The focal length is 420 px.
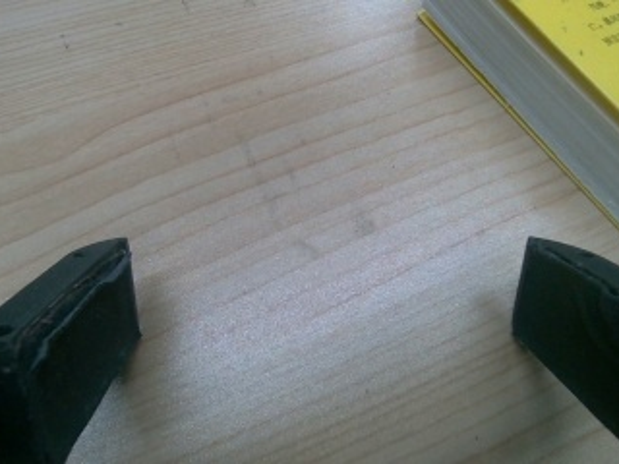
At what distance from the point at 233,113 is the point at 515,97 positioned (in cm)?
8.5

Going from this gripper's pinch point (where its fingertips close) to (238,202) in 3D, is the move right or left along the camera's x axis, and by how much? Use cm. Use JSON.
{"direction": "left", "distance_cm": 2.1}

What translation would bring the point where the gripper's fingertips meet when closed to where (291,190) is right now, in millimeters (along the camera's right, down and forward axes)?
(-7, -19, 3)

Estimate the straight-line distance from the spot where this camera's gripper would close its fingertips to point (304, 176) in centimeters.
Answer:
2.4

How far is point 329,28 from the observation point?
0.472 feet

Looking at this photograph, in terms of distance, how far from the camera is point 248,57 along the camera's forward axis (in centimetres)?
13.6

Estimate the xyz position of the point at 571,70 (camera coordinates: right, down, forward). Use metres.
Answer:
(0.066, -0.041, 0.110)

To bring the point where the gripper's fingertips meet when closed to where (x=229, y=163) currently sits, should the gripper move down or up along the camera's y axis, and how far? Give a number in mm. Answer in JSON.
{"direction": "up", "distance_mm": 27}

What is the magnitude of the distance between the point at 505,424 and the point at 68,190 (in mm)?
125

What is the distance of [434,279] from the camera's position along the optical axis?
4.28 inches

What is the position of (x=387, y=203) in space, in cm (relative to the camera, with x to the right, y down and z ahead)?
(2.1, -0.8, 11.7)

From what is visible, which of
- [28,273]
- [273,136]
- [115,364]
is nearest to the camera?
[115,364]

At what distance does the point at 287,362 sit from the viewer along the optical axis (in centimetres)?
9.8

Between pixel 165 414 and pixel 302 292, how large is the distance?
0.042 m

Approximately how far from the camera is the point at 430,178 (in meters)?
0.121

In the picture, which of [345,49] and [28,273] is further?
[345,49]

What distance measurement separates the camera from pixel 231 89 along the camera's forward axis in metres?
0.130

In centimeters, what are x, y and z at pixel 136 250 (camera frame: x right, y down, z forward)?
(-4.5, 0.5, 10.7)

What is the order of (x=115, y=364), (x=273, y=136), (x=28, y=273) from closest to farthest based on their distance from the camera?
(x=115, y=364) < (x=28, y=273) < (x=273, y=136)

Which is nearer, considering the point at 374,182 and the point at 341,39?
the point at 374,182

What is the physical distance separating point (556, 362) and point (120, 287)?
0.274 ft

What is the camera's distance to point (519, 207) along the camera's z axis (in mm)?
119

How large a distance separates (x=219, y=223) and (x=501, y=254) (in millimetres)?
75

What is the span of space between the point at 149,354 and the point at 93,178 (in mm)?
53

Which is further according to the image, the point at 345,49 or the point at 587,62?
the point at 345,49

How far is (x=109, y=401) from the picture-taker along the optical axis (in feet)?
0.301

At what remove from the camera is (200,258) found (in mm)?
107
